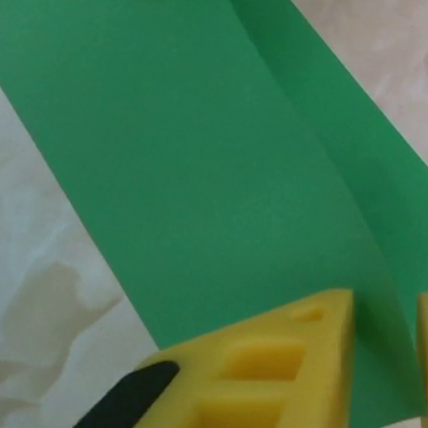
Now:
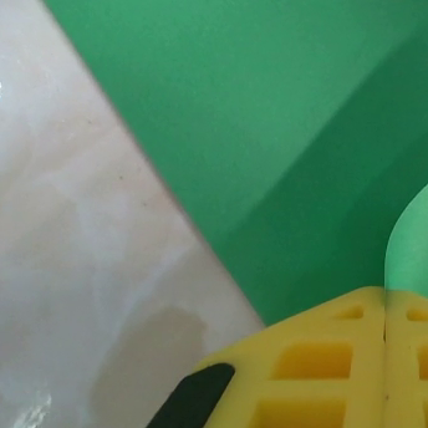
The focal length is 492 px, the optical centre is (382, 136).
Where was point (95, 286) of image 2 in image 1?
[9, 250]
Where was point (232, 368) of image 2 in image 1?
on the gripper
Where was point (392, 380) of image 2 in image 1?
on the gripper
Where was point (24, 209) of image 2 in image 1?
out of view
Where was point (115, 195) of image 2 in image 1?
[26, 190]
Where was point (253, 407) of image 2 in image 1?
on the gripper
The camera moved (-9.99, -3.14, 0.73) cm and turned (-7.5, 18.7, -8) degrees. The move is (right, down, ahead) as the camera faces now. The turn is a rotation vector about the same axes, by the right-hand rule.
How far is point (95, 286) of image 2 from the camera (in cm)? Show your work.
In image 1: (9, 250)
Lens distortion: too large to triangulate
Estimated depth ≈ 9.8 cm
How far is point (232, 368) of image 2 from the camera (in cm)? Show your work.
In image 1: it moves with the camera, so can't triangulate
Estimated depth ≈ 6.4 cm
